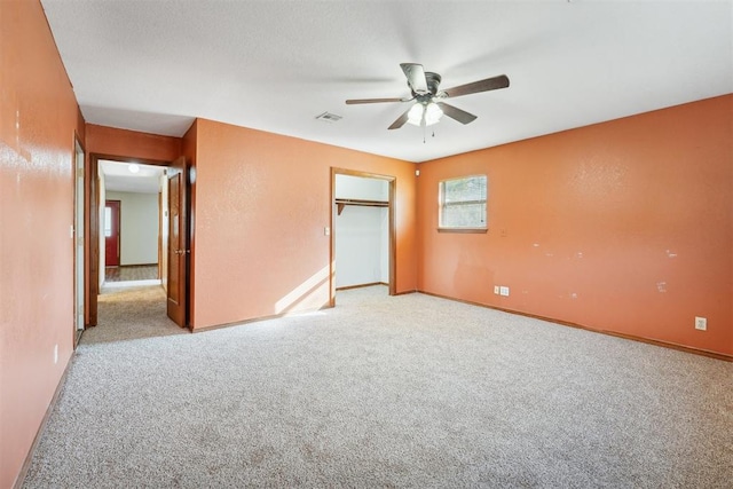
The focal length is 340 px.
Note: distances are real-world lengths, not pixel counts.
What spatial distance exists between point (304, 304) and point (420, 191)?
2941 mm

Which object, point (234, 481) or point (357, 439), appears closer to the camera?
point (234, 481)

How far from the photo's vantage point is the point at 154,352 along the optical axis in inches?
126

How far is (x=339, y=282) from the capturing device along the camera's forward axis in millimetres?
6551

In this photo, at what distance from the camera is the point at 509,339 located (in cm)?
363

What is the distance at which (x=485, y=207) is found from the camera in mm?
5172

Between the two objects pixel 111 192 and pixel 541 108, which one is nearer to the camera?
pixel 541 108

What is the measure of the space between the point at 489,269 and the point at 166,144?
481 centimetres

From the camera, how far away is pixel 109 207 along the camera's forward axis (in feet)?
32.3

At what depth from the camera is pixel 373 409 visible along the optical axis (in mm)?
2203

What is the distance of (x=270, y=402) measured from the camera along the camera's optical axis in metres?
2.28

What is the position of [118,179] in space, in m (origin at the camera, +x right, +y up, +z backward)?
(-5.67, 1.49, -7.77)

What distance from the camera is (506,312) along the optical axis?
4.80 metres

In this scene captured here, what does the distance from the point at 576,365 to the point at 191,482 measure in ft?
9.69

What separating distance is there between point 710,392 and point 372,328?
2894 mm

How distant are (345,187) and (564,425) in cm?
506

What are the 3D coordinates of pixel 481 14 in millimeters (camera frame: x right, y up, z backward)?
(676, 1352, -1996)

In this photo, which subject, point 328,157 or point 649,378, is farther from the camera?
point 328,157

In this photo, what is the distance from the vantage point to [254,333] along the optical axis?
3.79m

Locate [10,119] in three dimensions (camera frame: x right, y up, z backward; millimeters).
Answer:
(-1535, 539, -1467)

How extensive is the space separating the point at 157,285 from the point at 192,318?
12.9 ft

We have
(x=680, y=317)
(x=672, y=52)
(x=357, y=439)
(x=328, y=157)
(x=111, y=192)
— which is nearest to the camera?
(x=357, y=439)

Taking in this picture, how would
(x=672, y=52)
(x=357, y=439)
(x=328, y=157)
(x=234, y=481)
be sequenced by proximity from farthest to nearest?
(x=328, y=157) > (x=672, y=52) > (x=357, y=439) > (x=234, y=481)
